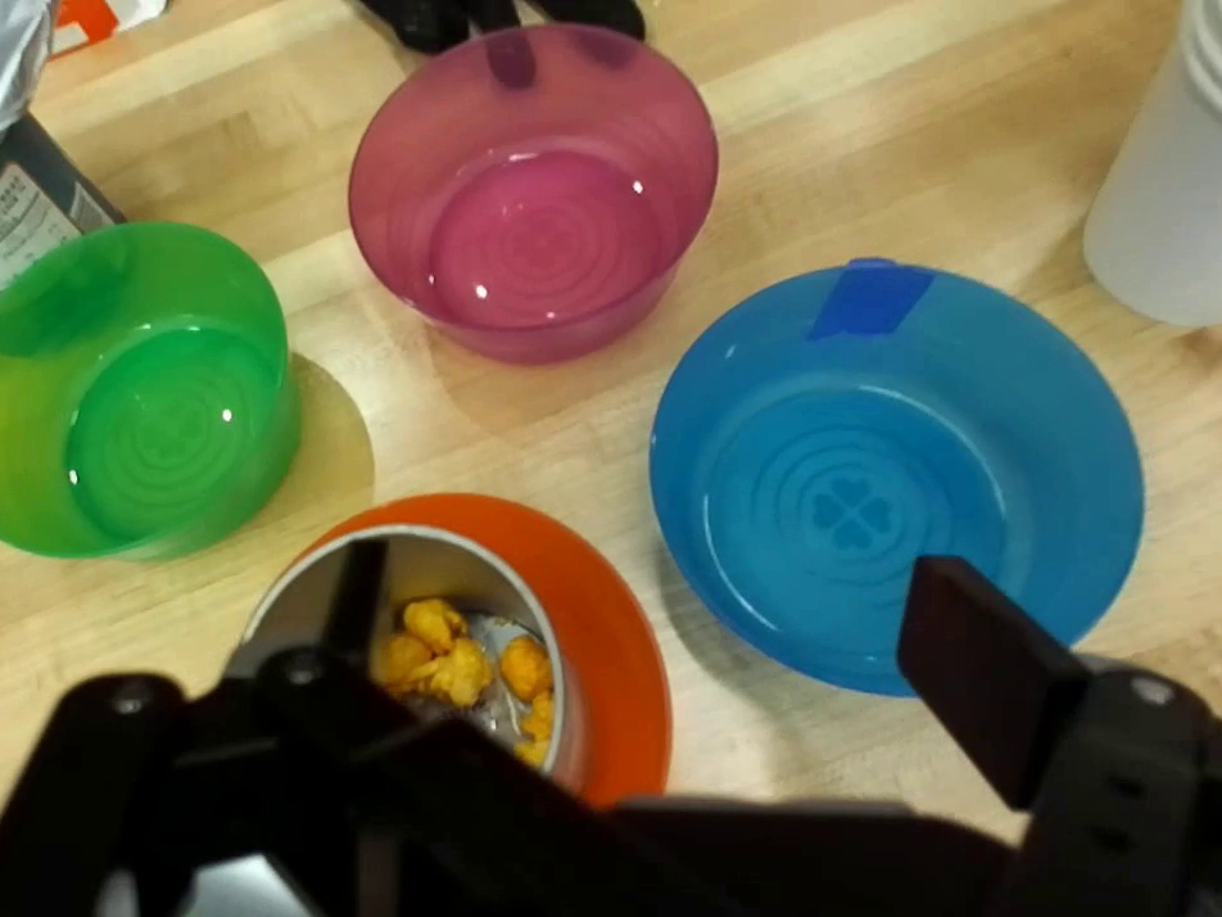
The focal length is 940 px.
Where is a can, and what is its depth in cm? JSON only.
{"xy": [410, 564], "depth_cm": 24.7}
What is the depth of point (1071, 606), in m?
0.249
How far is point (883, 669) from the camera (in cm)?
26.2
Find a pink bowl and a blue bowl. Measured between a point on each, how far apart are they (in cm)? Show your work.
Pink bowl: pixel (538, 206), depth ≈ 35.4 cm
Blue bowl: pixel (846, 488), depth ≈ 28.9 cm
Offset across the image ≈ 13.8 cm
Depth offset = 35.4 − 28.9 = 6.5 cm
Total distance = √(offset across the image² + depth offset²) = √(13.8² + 6.5²) = 15.3 cm
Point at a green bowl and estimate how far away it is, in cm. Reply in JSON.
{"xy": [164, 423], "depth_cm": 34.8}
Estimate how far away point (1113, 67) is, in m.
0.339
